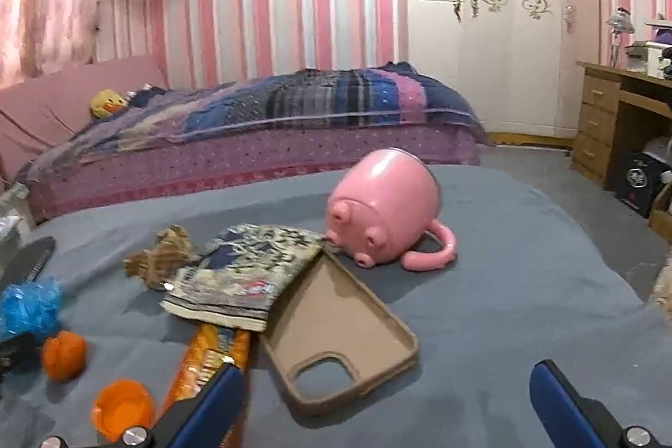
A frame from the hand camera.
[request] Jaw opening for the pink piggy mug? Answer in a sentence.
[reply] That'd be about 3.5 inches.
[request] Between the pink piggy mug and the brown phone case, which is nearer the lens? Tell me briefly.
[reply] Closer: the brown phone case
